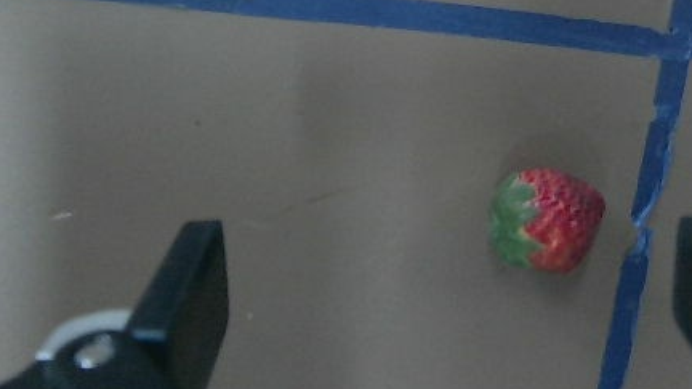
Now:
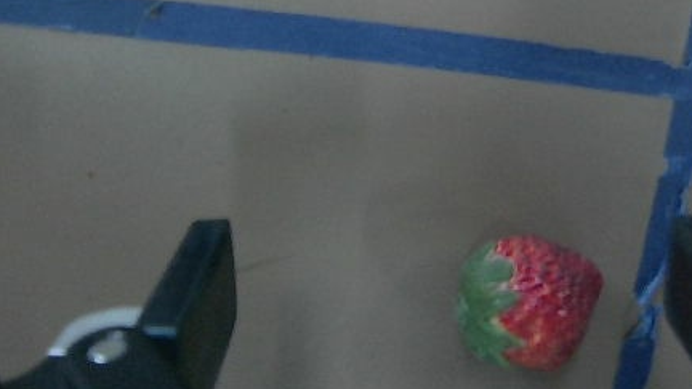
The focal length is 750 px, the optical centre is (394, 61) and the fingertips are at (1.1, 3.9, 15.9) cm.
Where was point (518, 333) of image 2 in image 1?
[539, 239]
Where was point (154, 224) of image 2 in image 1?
[246, 164]
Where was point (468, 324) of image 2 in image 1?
[499, 235]
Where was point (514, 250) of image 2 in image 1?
[535, 177]
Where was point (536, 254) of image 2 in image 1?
[552, 180]
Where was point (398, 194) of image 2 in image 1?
[440, 135]
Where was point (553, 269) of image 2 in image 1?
[566, 190]
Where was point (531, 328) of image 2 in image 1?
[549, 236]
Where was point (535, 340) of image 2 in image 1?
[553, 244]
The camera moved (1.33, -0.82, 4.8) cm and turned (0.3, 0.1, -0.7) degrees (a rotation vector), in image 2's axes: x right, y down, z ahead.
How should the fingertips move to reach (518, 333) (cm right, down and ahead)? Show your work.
Match in image 1: (539, 239)
Lens distortion: small
Corrected for the turn = (539, 239) rotated by (-0.3, -0.1, 0.7) degrees = (536, 245)
Disparity in y = 245 - 333 = -88 px
Pixels from centre = 245 - 61 = 184 px
Depth = (focal length · move down - pixels from centre · move ahead) / disparity = (750 · (-0.82) - 184 · 4.8) / (-88) = (-615 - 883.2) / (-88) = -1498.2 / (-88) = 17.0 cm
Right of the camera = (x - centre x) · depth / focal length = (518 - 394) · 17.0 / 750 = 2.8 cm
Down from the camera = (y - centre y) · depth / focal length = (333 - 61) · 17.0 / 750 = 6.2 cm
Offset = (right, down, depth) - fingertips = (2.8, 6.2, 17.0) - (1.1, 3.9, 15.9) = (1.7, 2.3, 1.1) cm
Between the fingers? no
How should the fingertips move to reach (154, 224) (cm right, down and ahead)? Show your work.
Match in image 1: (246, 164)
Lens distortion: small
Corrected for the turn = (246, 164) rotated by (-0.3, -0.1, 0.7) degrees = (243, 166)
Disparity in x = 243 - 154 = 89 px
Pixels from centre = 243 - 394 = -151 px
Depth = (focal length · move right - pixels from centre · move ahead) / disparity = (750 · 1.33 - (-151) · 4.8) / 89 = (997.5 - (-724.8)) / 89 = 1722.3 / 89 = 19.4 cm
Right of the camera = (x - centre x) · depth / focal length = (154 - 394) · 19.4 / 750 = -6.2 cm
Down from the camera = (y - centre y) · depth / focal length = (224 - 61) · 19.4 / 750 = 4.2 cm
Offset = (right, down, depth) - fingertips = (-6.2, 4.2, 19.4) - (1.1, 3.9, 15.9) = (-7.3, 0.3, 3.5) cm
Between the fingers? no
